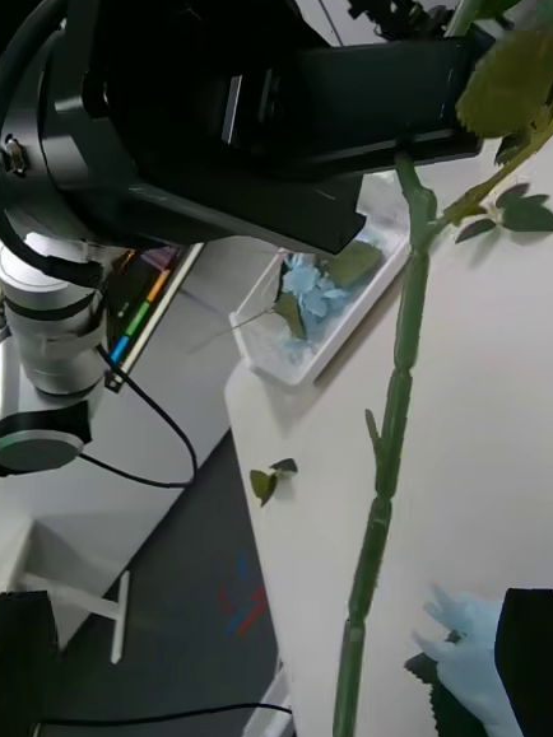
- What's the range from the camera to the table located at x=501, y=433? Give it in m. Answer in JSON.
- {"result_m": 0.49}
